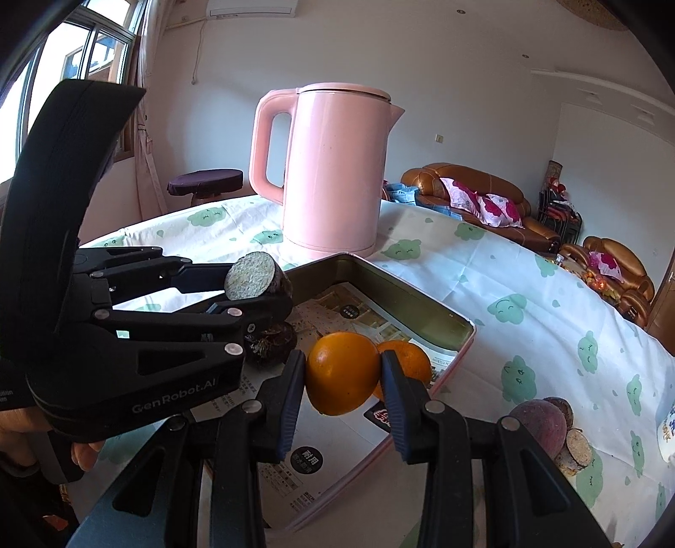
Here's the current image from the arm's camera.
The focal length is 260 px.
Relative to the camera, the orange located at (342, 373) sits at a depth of 10 cm.
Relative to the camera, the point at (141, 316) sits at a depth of 8 cm.
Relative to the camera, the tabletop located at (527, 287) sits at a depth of 29 cm.
